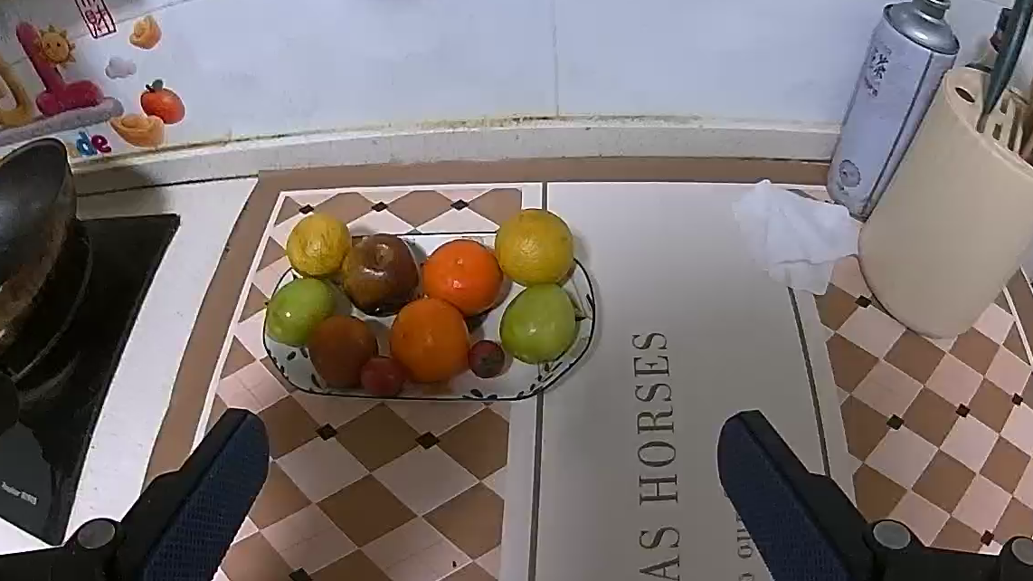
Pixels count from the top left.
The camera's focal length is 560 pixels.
> To tow the white tissue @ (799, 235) farther from the green fruit @ (537, 326), which way should the robot drag it, right or left?
Right.
> If the green fruit @ (537, 326) started tipping sideways toward the white tissue, which side of the green fruit @ (537, 326), right or left as the camera sees it, would need a brace?
Right.
